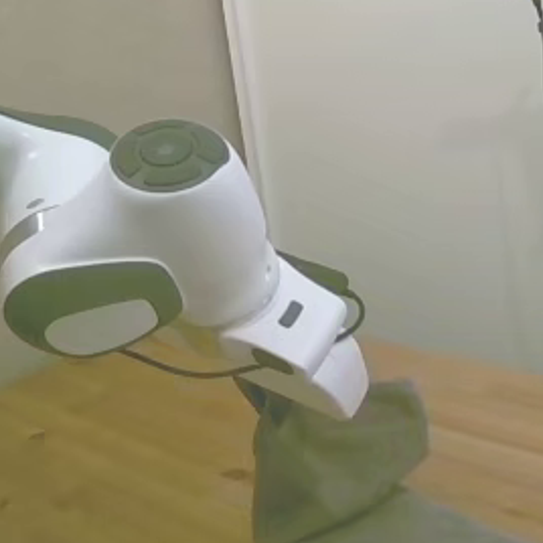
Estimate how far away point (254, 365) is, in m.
0.624
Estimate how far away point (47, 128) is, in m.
0.558
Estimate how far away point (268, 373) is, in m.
0.622
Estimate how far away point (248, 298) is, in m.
0.541
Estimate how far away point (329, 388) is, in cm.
56.9
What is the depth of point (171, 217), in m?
0.469
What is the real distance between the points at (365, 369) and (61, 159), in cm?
27.3
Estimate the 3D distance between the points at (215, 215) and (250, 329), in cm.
11.1
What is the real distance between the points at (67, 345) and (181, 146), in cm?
14.6
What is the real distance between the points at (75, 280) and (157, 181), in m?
0.079
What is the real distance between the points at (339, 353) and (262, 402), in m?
0.151
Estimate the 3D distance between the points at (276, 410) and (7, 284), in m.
0.290
